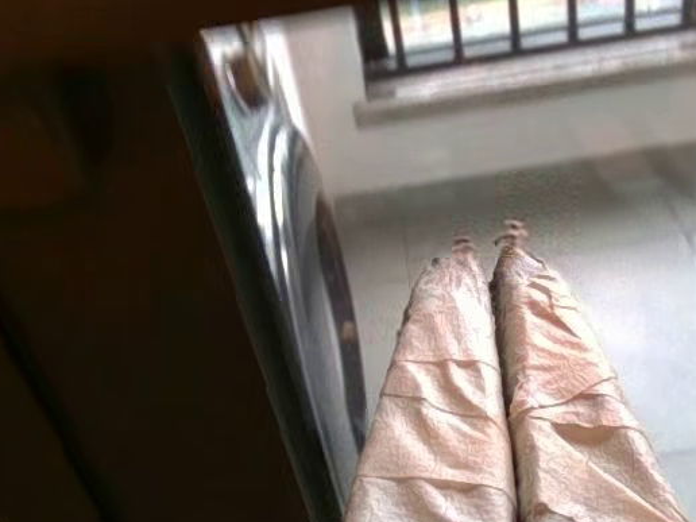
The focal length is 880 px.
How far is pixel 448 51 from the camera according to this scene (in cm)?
199.2

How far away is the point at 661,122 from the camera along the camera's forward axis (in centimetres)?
195.6

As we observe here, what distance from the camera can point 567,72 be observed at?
1901 millimetres

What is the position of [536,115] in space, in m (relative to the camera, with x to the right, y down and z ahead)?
(0.422, -0.320, 1.945)

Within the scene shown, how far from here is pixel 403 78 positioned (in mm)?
1981

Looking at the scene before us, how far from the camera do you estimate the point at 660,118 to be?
1946 millimetres

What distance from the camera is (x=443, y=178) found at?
2.03m

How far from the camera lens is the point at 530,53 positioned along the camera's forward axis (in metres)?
1.99

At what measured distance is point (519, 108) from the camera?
1933 millimetres

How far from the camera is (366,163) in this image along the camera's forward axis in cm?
200.4
